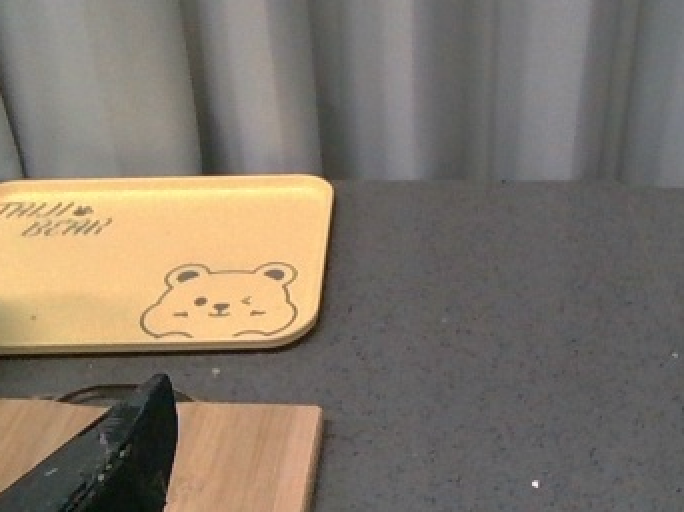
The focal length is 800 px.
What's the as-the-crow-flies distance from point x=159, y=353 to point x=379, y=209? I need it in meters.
That's roughly 0.237 m.
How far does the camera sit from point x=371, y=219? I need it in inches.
Roughly 26.6 in from the viewpoint.
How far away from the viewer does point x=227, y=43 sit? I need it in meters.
Close to 0.688 m.
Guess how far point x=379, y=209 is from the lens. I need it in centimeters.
Depth: 68.9 cm.
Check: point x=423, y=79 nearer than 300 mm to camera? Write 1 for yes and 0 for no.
0
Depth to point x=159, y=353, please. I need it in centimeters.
About 54.0 cm from the camera.
